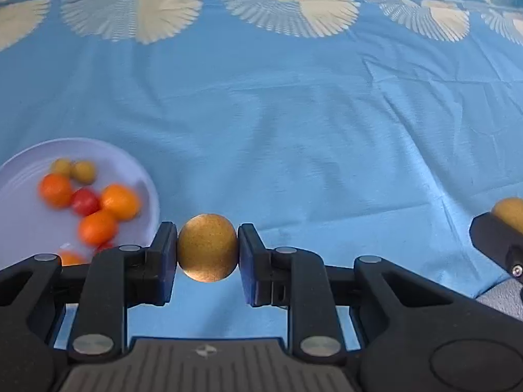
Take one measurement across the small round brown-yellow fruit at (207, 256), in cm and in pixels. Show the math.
True size ≈ 2.4 cm
Edges: (207, 213), (207, 282)
Size in pixels = 282 − 213 = 69 px
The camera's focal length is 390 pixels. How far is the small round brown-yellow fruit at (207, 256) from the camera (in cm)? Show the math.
Depth = focal length × true size ÷ size in pixels = 390 × 2.4 ÷ 69 = 13.6 cm
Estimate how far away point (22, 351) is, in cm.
5.4
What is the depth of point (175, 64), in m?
0.55
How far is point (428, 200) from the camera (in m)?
0.41
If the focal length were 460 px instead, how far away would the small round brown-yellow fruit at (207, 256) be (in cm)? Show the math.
Depth = focal length × true size ÷ size in pixels = 460 × 2.4 ÷ 69 = 16.0 cm
